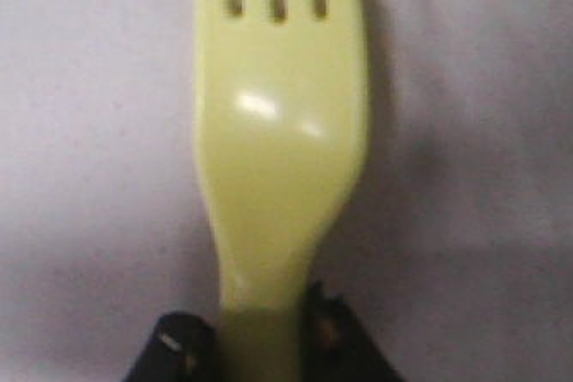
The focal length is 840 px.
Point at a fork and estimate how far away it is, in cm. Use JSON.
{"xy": [278, 57], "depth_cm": 11.2}
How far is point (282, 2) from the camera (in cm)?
11.9
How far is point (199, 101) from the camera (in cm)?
11.4
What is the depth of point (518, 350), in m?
0.125
